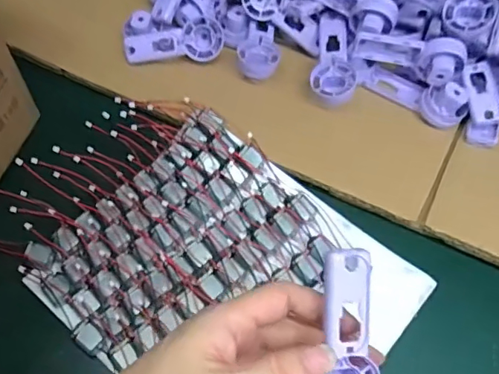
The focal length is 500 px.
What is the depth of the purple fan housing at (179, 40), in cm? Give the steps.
Edges: (125, 59), (223, 36)
Actual size ~ 9.6 cm
Apparent size = sqrt((223 - 125)**2 + (59 - 36)**2) = 101 px
Distance = focal length * actual size / apparent size = 500 * 9.6 / 101 = 47.5 cm
